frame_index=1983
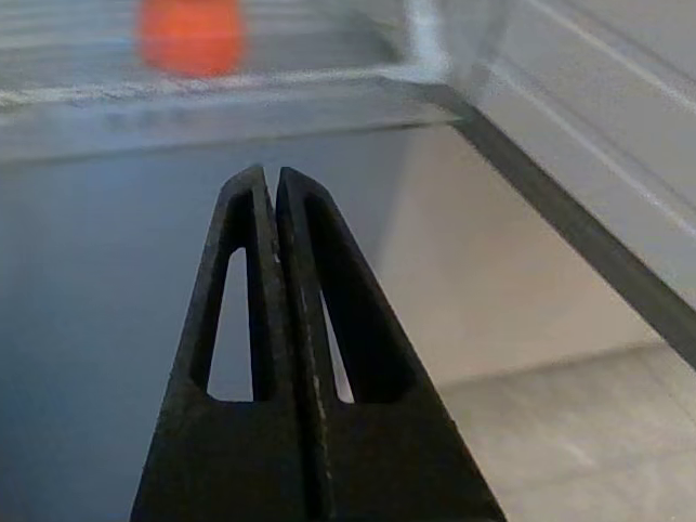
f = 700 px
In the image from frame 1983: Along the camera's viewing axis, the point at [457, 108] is 53.9 cm out.
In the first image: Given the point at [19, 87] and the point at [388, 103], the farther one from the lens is the point at [388, 103].
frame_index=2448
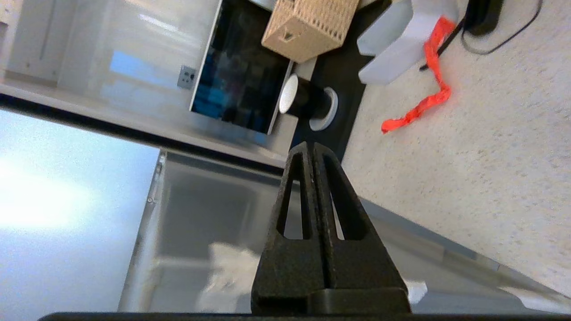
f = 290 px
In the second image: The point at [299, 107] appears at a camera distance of 70.5 cm.
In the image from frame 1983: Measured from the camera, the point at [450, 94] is 52.8 cm away.
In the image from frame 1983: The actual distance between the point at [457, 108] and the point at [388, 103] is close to 5.7 cm.
